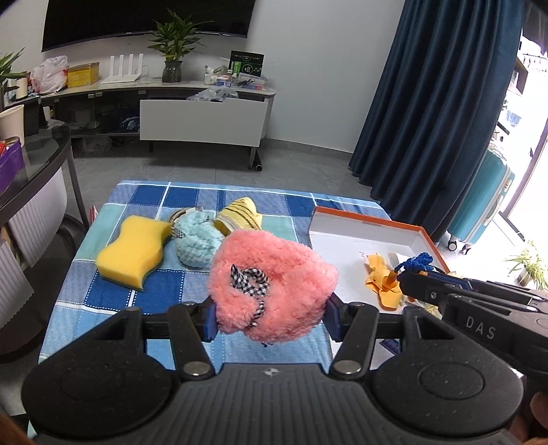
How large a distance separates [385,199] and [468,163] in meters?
0.527

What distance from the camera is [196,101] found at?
0.949 meters

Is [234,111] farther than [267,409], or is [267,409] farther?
[234,111]

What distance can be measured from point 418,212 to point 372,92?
867mm

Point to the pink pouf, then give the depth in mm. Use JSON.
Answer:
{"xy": [271, 291], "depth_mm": 118}

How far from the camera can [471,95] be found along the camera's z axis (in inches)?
26.86

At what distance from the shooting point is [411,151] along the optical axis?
1.060m

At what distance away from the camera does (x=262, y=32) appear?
1.082m

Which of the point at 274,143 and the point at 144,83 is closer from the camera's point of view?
the point at 144,83

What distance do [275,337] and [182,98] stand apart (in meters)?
1.182

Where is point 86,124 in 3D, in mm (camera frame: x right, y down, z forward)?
(-992, -583, 1000)

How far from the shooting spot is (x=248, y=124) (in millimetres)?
1065

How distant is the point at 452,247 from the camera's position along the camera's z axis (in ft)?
3.829

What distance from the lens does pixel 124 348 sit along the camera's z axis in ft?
0.201

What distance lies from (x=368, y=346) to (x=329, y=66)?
5.239ft

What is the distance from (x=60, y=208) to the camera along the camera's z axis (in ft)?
1.544

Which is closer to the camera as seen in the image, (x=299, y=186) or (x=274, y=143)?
(x=299, y=186)

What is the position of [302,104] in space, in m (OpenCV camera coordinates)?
(0.178, -0.796, 1.420)
